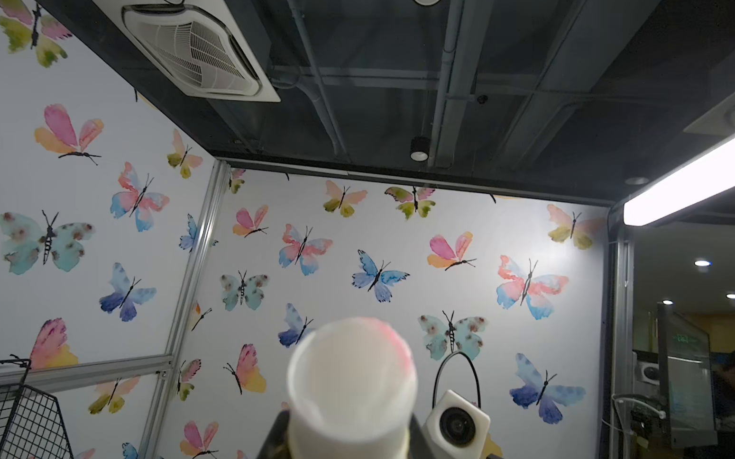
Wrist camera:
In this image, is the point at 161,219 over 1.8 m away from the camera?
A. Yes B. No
B
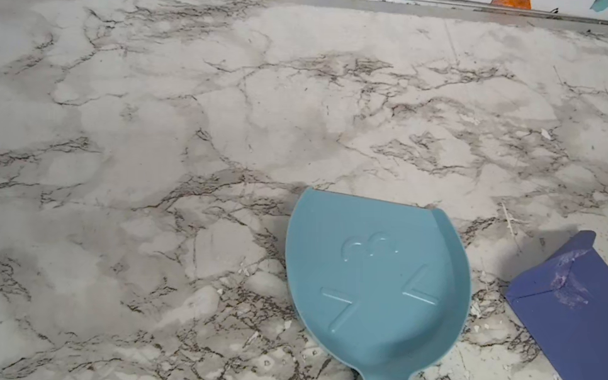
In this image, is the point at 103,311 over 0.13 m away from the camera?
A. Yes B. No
A
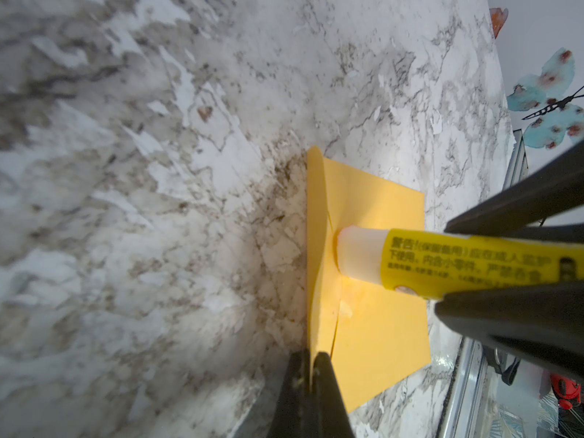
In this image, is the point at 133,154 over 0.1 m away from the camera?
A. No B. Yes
A
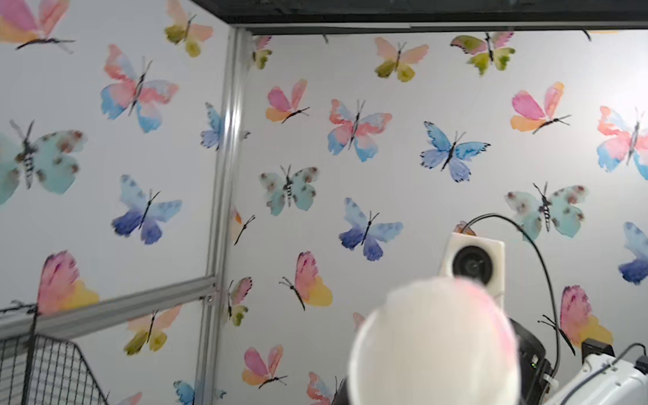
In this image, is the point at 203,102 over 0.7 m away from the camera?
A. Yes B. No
A
